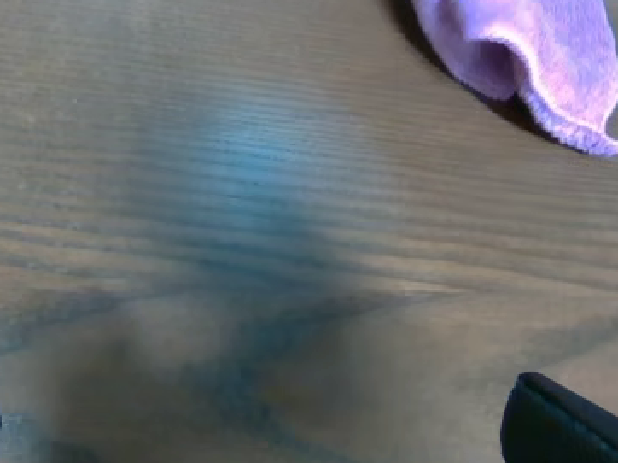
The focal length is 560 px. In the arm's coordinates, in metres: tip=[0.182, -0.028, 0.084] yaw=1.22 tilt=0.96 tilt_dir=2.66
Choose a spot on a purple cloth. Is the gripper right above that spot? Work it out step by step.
Purple cloth: pixel (511, 14)
Going straight down, the gripper lands at: (185, 446)
Offset right in the image ≈ 0.139 m
Offset up in the image ≈ 0.187 m
Image right, in the arm's axes = (cos(yaw), sin(yaw)) = (cos(1.22), sin(1.22)) = (0.344, 0.939)
Image up, in the arm's axes = (-sin(yaw), cos(yaw)) = (-0.939, 0.344)
Move = offset right · image right + offset up · image up = 0.139 · (0.344, 0.939) + 0.187 · (-0.939, 0.344) = (-0.128, 0.195) m
Target = tip + move = (0.182, -0.028) + (-0.128, 0.195) = (0.054, 0.167) m
Distance to move = √((-0.128)² + 0.195²) = 0.233 m
Lined up (within 0.02 m)? 0.233 ≥ 0.02, so no
